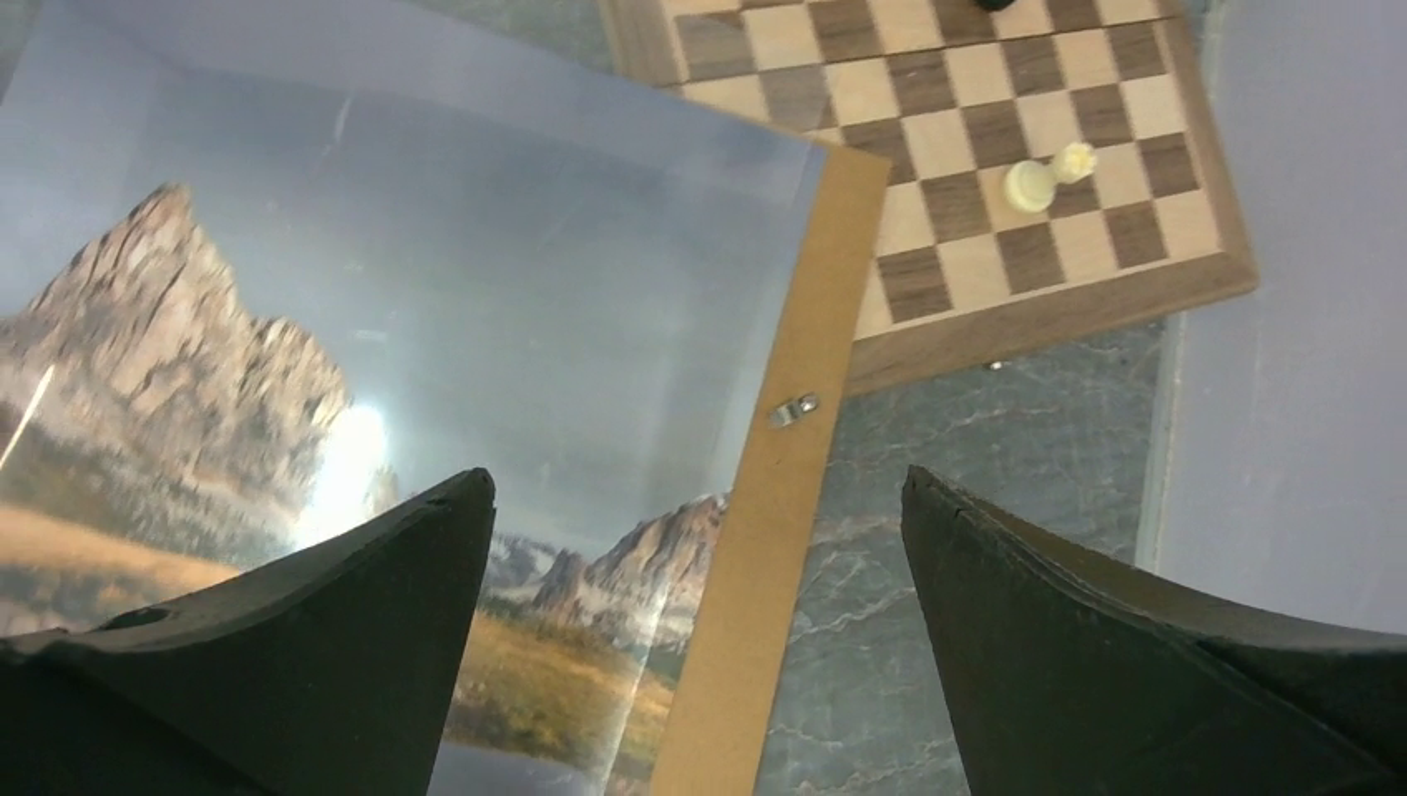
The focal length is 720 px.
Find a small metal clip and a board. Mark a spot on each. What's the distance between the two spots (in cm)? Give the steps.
Small metal clip: pixel (798, 407), depth ≈ 28.9 cm
Board: pixel (949, 87), depth ≈ 32.6 cm
Difference across the image ≈ 16.4 cm
Depth difference = 32.6 - 28.9 = 3.7 cm
Total distance = sqrt(difference across the image^2 + depth difference^2) = sqrt(16.4^2 + 3.7^2) = 16.8 cm
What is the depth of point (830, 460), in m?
0.322
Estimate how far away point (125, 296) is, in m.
0.258
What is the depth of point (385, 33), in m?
0.282
